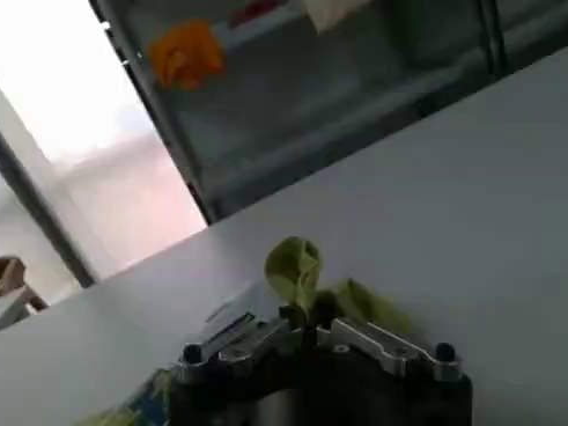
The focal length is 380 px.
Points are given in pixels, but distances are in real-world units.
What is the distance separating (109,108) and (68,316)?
1.24 m

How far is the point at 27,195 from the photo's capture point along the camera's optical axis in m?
1.58

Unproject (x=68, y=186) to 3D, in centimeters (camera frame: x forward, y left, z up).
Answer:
(160.7, 91.0, 11.0)

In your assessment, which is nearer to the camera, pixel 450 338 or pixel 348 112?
pixel 450 338

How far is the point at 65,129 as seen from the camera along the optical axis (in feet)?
5.06

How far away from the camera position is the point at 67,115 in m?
1.53

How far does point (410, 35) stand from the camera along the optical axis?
1.43 m

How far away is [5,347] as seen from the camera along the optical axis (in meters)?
0.51

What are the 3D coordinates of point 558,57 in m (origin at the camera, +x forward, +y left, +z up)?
(0.636, -0.458, 0.260)

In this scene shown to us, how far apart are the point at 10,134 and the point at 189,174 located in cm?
101.3

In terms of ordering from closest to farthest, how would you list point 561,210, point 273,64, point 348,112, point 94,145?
1. point 561,210
2. point 348,112
3. point 273,64
4. point 94,145

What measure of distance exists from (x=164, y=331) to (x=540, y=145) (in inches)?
16.75

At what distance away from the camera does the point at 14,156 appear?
1540 mm

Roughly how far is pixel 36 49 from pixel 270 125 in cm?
93.6

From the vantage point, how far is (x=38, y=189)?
1591 millimetres

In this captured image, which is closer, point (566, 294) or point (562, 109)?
point (566, 294)

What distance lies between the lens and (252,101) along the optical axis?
143.9cm
